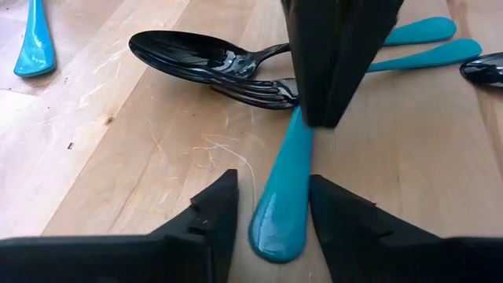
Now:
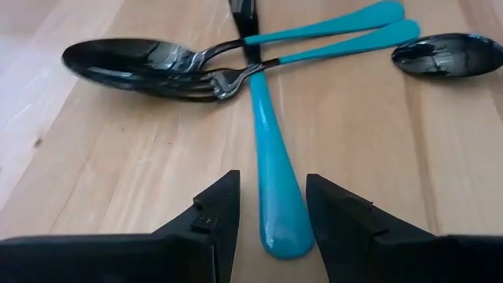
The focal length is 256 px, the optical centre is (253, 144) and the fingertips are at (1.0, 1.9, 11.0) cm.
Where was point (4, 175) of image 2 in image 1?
[75, 150]
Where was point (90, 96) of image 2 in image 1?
[161, 81]
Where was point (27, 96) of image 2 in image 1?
[100, 76]
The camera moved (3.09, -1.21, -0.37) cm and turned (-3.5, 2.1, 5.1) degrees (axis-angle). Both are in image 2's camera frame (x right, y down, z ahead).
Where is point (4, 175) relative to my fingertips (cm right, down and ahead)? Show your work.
In image 1: (75, 150)
Lens distortion: small
Corrected for the turn = (75, 150) rotated by (3.5, -2.1, -5.1) degrees = (62, 151)
Shift in x = 62 - 4 = 58 px
Pixels from centre = 62 - 253 = -191 px
Depth = (focal length · move right - pixels from centre · move ahead) / shift = (256 · 3.09 - (-191) · (-0.37)) / 58 = (791.04 - 70.67) / 58 = 720.37 / 58 = 12.4 cm
Right of the camera ≈ -12.2 cm
Down from the camera ≈ 1.6 cm
Offset = (right, down, depth) - fingertips = (-12.2, 1.6, 12.4) - (1.0, 1.9, 11.0) = (-13.2, -0.3, 1.4) cm
Would closing now pinch that exact spot? no
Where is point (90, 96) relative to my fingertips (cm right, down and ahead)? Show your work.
In image 1: (161, 81)
Lens distortion: small
Corrected for the turn = (161, 81) rotated by (3.5, -2.1, -5.1) degrees = (143, 72)
Shift in x = 143 - 90 = 53 px
Pixels from centre = 143 - 253 = -110 px
Depth = (focal length · move right - pixels from centre · move ahead) / shift = (256 · 3.09 - (-110) · (-0.37)) / 53 = (791.04 - 40.7) / 53 = 750.34 / 53 = 14.2 cm
Right of the camera ≈ -9.2 cm
Down from the camera ≈ -2.7 cm
Offset = (right, down, depth) - fingertips = (-9.2, -2.7, 14.2) - (1.0, 1.9, 11.0) = (-10.2, -4.6, 3.2) cm
Would closing now pinch that exact spot? no
